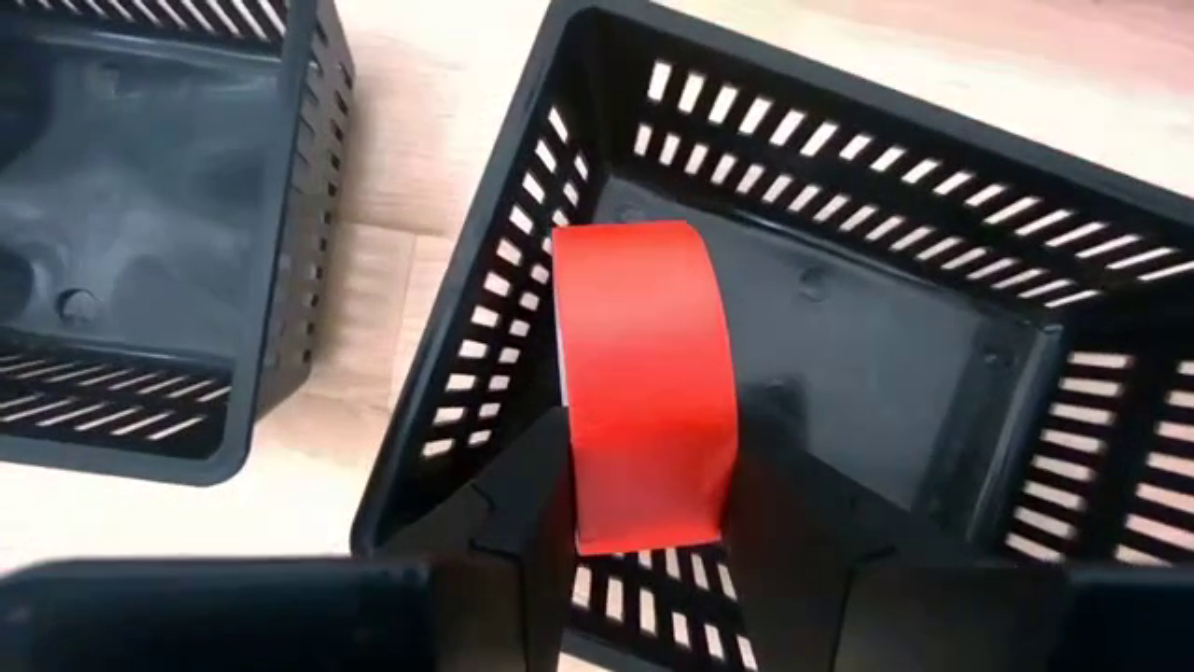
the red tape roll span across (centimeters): 2.4
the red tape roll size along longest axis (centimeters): 5.3
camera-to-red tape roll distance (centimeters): 9.1
